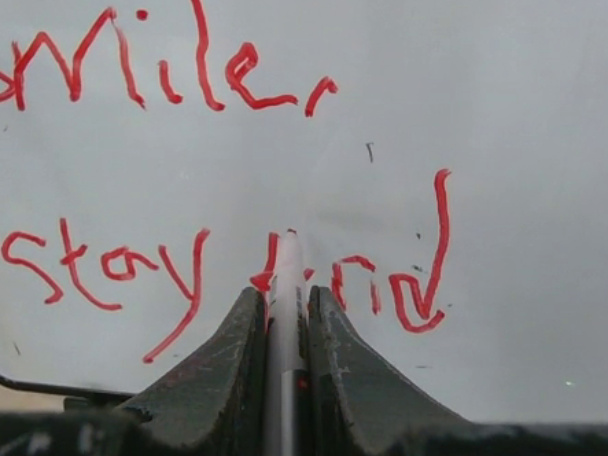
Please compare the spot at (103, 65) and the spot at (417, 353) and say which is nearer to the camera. That's the spot at (103, 65).
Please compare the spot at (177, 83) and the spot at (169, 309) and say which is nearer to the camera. That's the spot at (177, 83).
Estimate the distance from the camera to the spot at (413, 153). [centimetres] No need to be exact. That's 20 centimetres.
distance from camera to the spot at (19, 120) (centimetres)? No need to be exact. I'd say 22 centimetres.
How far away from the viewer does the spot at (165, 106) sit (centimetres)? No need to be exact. Close to 20 centimetres.
